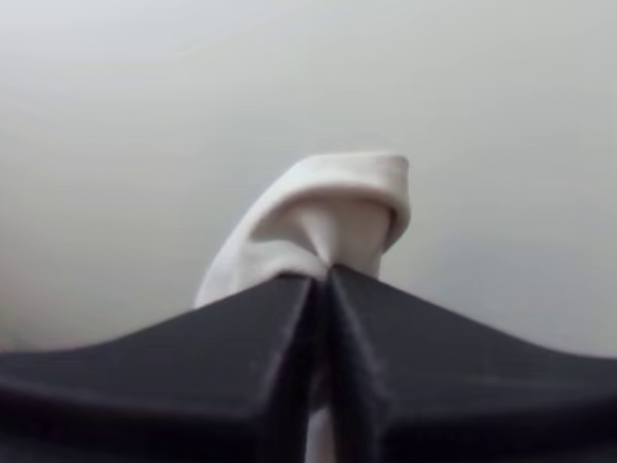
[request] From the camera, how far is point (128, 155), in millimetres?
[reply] 758 millimetres
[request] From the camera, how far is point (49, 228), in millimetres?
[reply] 891 millimetres
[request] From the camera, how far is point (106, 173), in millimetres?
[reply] 789 millimetres
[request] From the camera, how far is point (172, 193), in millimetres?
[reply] 748 millimetres
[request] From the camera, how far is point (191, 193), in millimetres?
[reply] 735 millimetres
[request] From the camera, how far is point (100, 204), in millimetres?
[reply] 816 millimetres
